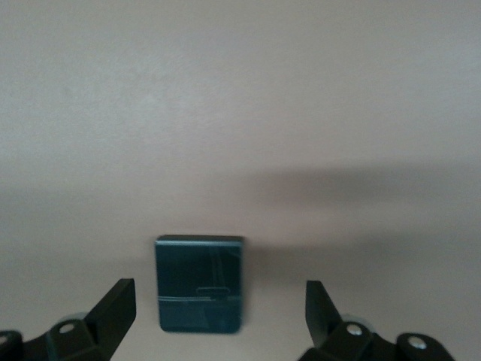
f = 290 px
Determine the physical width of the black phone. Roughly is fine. Somewhere near 70 mm.
